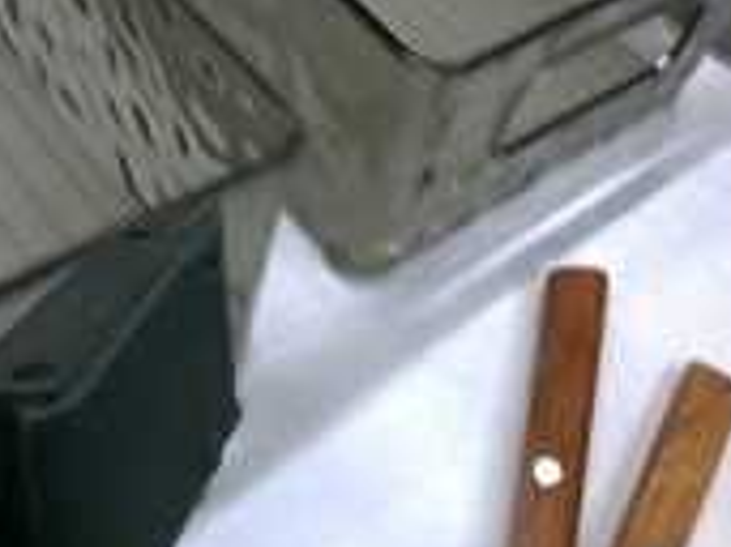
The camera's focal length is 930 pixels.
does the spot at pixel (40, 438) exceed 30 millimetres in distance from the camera Yep.
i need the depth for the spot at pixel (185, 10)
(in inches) 6.9 inches.
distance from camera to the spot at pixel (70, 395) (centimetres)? 6.8 centimetres.
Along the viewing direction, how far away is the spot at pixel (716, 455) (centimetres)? 22.0 centimetres.
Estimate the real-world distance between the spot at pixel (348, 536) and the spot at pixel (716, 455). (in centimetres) 9.0 centimetres.
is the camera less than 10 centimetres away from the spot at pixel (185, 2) Nope.
